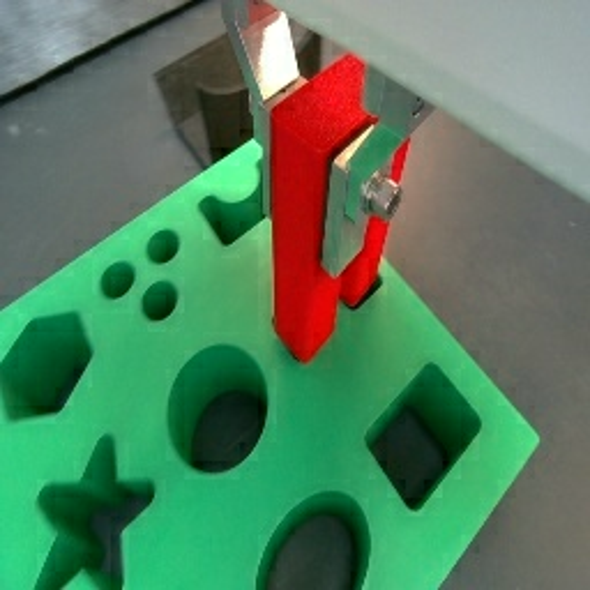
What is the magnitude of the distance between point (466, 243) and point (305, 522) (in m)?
0.20

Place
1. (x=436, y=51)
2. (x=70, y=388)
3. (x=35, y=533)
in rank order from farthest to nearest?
(x=70, y=388) → (x=35, y=533) → (x=436, y=51)

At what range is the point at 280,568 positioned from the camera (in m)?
0.20

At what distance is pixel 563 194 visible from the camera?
309mm

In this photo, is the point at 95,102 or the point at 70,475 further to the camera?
the point at 95,102

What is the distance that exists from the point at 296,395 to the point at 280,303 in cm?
3.9

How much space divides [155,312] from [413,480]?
179 millimetres

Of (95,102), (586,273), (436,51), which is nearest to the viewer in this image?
(436,51)

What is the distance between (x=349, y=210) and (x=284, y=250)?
0.04 meters

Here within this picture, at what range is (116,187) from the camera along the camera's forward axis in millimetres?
331

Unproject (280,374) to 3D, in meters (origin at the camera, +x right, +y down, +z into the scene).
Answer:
(-0.004, 0.031, 0.195)

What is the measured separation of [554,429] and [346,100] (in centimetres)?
21.3

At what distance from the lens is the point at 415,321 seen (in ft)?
0.68

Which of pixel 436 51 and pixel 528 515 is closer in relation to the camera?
pixel 436 51

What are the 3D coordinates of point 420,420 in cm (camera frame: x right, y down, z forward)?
(8.6, 6.0, 23.2)

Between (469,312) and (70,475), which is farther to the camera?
(469,312)

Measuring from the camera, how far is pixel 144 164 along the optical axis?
34.3 cm

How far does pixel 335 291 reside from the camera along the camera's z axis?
175 mm

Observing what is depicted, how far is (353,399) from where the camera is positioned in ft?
0.62

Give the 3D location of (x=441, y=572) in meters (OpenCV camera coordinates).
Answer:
(0.067, 0.090, 0.155)

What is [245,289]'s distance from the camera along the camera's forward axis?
219mm

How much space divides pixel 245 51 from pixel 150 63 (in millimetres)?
356

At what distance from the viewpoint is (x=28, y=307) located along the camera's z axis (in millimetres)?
218
